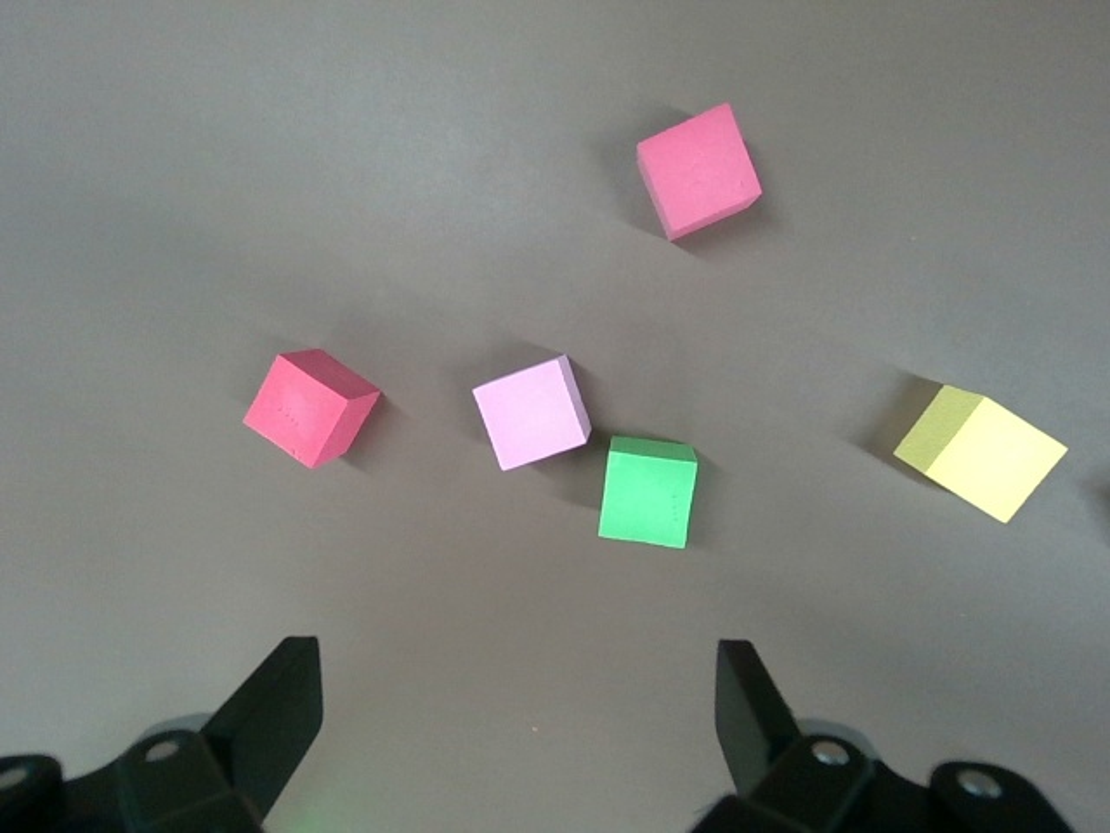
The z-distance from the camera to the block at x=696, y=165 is 41.6 cm.
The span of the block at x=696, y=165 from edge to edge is 6.3 cm.
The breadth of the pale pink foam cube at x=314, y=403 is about 7.8 cm.
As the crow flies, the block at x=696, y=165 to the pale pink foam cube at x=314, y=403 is 30.3 cm.
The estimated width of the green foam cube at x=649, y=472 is 6.1 cm.
